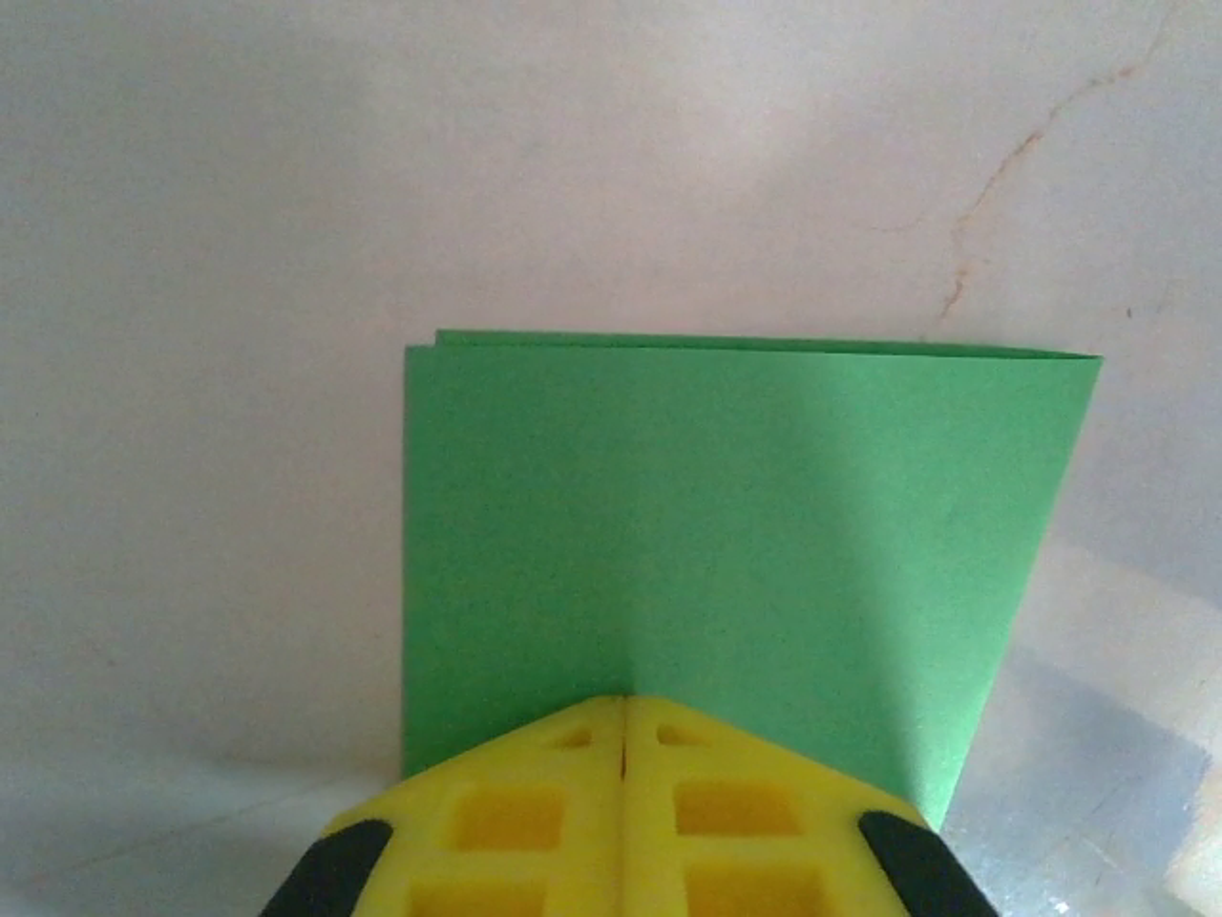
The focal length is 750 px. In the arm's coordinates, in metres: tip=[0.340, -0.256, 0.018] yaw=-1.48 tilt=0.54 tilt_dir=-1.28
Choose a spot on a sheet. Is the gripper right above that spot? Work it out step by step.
Sheet: at (728, 535)
Where the gripper would land: (622, 734)
Gap right in the image ≈ 0.012 m
Gap up in the image ≈ 0.025 m
Image right, in the arm's axes = (cos(yaw), sin(yaw)) = (cos(-1.48), sin(-1.48)) = (0.091, -0.996)
Image up, in the arm's axes = (-sin(yaw), cos(yaw)) = (0.996, 0.091)
Move = gap right × image right + gap up × image up = 0.012 × (0.091, -0.996) + 0.025 × (0.996, 0.091) = (0.026, -0.010) m
Goal = tip + move = (0.340, -0.256) + (0.026, -0.010) = (0.366, -0.266) m
Length of the move = √(0.026² + (-0.010)²) = 0.028 m
Lined up (within 0.02 m)? 0.028 ≥ 0.02, so no
